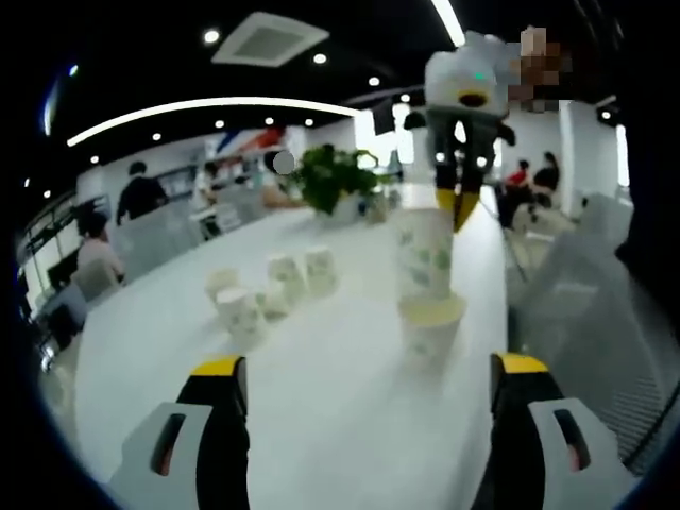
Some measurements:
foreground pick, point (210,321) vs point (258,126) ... point (210,321)
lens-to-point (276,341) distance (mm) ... 307
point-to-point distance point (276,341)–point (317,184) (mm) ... 566
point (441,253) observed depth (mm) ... 198
